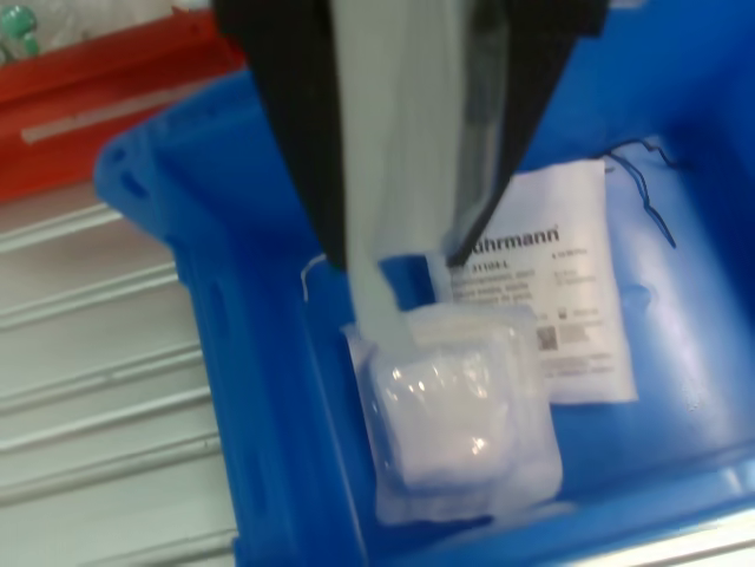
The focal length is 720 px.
Can you tell whether the puffy white packet at <454, 427> is broader than 0.04 metres? Return a boolean.
True
Compute the depth of the flat printed packet at <566, 285> in camera coordinates. Roughly is fine.
0.26 metres.
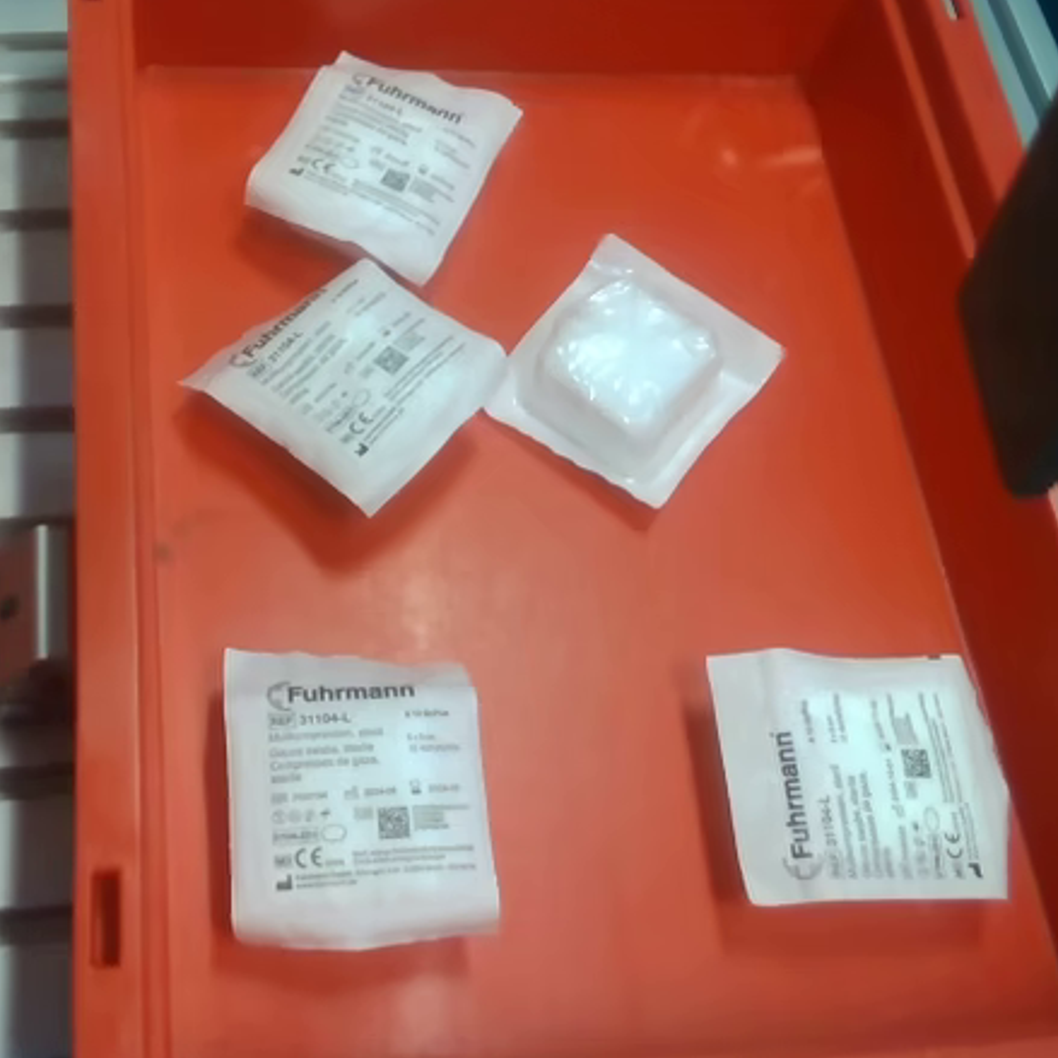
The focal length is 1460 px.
Can you tell whether the Fuhrmann gauze packets is broader than 0.04 metres? Return a boolean.
True
Compute the depth of the Fuhrmann gauze packets in camera coordinates. Roughly is fine.
0.40 metres.
